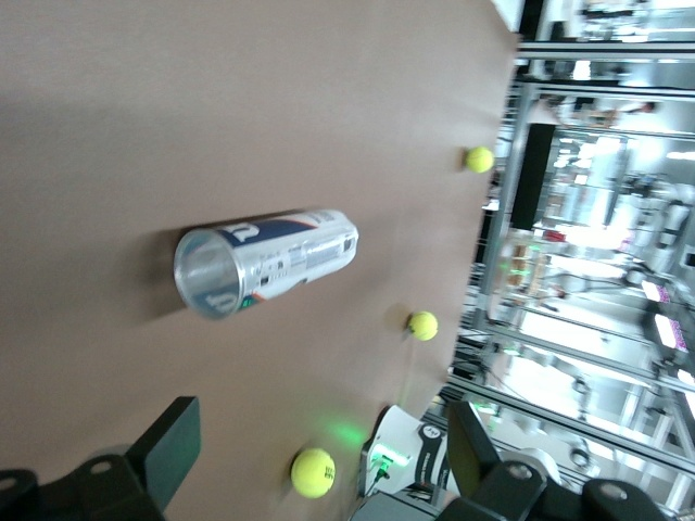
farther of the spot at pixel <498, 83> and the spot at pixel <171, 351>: spot at pixel <498, 83>
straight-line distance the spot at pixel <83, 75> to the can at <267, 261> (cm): 18.1
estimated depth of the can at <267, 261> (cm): 36.3
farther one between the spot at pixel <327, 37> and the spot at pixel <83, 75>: spot at pixel <327, 37>
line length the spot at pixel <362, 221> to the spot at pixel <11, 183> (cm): 46.6
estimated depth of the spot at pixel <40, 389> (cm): 28.4
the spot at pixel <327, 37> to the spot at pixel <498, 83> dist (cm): 92.2
